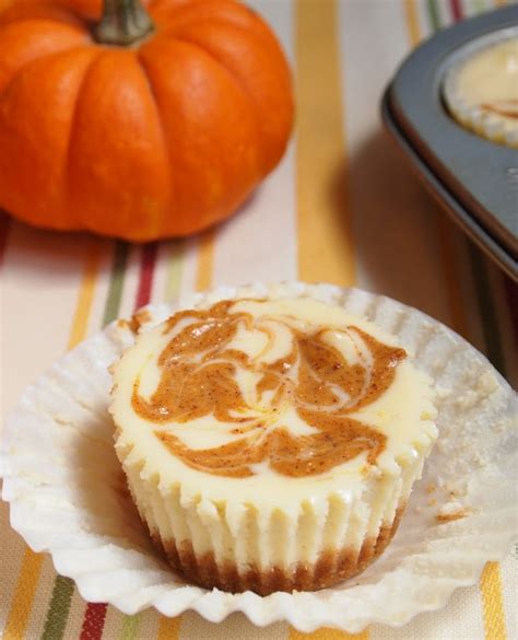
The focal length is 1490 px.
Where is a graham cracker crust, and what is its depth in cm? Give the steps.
Location: (275, 574)
Opposite edges: (177, 572), (383, 550)
Span in pixels = √((383 − 177)² + (572 − 550)²) = 207 px
Real span ≈ 4.4 cm
Distance = focal length × real span ÷ span in pixels = 1490 × 4.4 ÷ 207 = 31.7 cm
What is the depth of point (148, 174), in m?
0.407
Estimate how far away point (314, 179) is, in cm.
46.7
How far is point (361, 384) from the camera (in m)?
0.322
